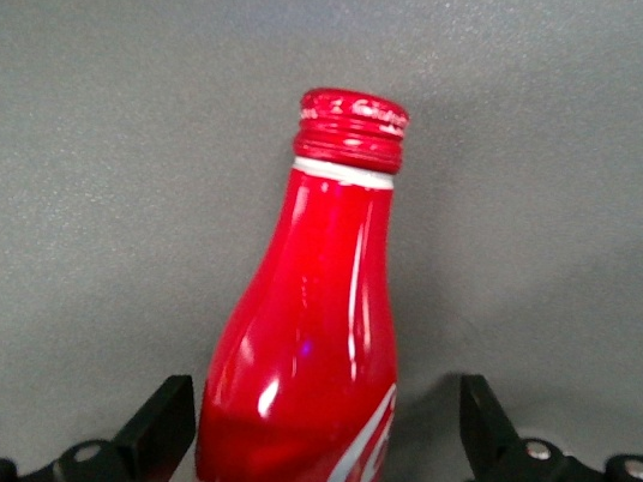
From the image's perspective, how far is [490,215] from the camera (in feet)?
0.474

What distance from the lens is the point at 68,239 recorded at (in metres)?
0.153

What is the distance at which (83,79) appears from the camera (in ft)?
0.479

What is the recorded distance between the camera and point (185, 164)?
0.148m

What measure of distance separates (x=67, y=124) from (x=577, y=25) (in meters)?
0.162

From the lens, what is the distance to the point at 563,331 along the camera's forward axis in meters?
0.148

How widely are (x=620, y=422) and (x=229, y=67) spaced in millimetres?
174

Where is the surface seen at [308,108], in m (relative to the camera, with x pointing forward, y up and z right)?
(0.122, 0.035, -0.003)

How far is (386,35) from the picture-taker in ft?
0.456

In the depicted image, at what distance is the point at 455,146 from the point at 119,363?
130 millimetres

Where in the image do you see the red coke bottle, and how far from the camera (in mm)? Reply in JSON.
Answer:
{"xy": [302, 359], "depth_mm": 114}

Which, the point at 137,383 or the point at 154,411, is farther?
the point at 137,383

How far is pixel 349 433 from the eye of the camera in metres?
0.116

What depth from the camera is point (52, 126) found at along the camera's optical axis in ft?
0.487

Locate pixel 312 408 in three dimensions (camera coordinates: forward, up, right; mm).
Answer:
(113, -40, -2)

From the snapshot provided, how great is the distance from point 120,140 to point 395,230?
91mm

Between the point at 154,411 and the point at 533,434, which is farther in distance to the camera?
the point at 533,434

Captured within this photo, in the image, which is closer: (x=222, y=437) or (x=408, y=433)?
(x=222, y=437)
